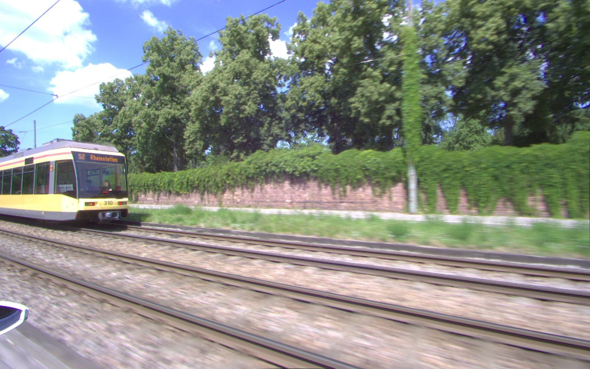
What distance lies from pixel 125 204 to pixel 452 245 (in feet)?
37.7

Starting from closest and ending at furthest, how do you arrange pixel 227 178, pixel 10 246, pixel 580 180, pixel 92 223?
pixel 10 246
pixel 580 180
pixel 92 223
pixel 227 178

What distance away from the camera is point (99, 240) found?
30.9ft

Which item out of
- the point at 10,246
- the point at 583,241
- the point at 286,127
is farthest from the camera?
the point at 286,127

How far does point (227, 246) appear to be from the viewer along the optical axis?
8490mm

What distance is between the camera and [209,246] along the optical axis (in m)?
7.52

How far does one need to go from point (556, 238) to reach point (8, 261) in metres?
11.8

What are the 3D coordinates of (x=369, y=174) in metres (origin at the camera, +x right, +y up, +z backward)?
(3.77, 0.76, -15.33)

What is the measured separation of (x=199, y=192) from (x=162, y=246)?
1563cm

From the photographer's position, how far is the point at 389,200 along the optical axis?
14.9m

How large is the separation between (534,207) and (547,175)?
4.12 feet

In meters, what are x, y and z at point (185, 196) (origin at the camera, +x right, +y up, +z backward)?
(-9.03, -0.50, -24.78)

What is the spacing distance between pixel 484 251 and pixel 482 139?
47551 mm

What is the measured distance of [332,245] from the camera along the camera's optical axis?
321 inches

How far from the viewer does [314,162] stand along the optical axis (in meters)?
17.0

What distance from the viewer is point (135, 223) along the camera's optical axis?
538 inches

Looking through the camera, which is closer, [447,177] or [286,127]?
[447,177]

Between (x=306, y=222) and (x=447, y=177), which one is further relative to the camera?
(x=447, y=177)

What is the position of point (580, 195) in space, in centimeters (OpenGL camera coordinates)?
(1021, -19, -1080)

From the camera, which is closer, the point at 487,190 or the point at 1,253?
the point at 1,253

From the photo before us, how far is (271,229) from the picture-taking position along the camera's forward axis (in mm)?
9625

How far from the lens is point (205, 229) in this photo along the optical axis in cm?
1096

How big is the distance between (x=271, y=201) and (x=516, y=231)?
13955mm
